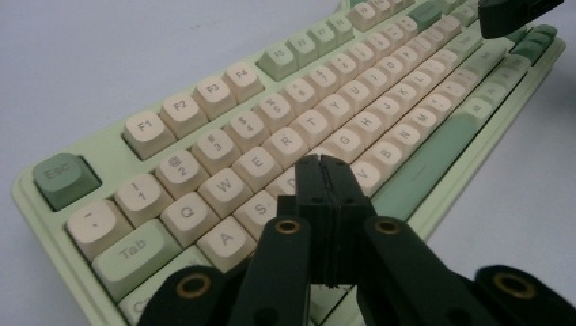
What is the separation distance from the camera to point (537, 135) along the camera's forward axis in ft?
0.68

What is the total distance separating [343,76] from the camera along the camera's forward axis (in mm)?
177

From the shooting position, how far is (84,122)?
18.0cm

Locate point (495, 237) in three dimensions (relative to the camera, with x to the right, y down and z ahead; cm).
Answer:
(11.3, 4.0, 16.0)

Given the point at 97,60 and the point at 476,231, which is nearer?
the point at 476,231

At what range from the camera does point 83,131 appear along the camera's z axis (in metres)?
0.18

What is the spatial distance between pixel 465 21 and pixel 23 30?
1.132ft

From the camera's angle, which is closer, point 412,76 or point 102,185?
point 102,185

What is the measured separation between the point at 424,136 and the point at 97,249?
16.2cm

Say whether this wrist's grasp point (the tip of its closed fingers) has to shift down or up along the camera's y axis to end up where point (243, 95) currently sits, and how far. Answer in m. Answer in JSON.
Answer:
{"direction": "up", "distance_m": 0.044}

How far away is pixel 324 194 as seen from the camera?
7.7 cm

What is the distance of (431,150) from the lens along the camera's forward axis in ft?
0.51

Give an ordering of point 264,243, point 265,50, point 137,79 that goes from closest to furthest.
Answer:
1. point 264,243
2. point 265,50
3. point 137,79

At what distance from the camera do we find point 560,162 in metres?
0.20

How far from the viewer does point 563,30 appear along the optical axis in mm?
296

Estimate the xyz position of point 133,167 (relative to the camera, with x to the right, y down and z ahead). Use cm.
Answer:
(-7.0, 0.2, 13.2)

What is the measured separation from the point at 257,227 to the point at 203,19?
0.689ft

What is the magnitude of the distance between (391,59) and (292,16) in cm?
11.9

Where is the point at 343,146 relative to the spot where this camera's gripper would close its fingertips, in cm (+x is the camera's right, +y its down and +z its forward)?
(1.8, -1.6, 3.4)

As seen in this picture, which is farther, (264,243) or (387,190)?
(387,190)

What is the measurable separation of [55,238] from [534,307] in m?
0.15

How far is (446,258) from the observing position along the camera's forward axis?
0.494 ft

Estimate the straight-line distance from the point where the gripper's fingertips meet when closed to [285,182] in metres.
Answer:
0.02

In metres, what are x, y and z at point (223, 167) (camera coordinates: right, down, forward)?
(-0.030, 0.002, 0.136)

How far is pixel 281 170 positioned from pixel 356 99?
64 millimetres

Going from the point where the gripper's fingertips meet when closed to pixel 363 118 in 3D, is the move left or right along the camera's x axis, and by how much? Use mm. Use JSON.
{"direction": "right", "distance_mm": 31}

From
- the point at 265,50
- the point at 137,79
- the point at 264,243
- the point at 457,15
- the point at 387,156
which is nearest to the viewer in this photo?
the point at 264,243
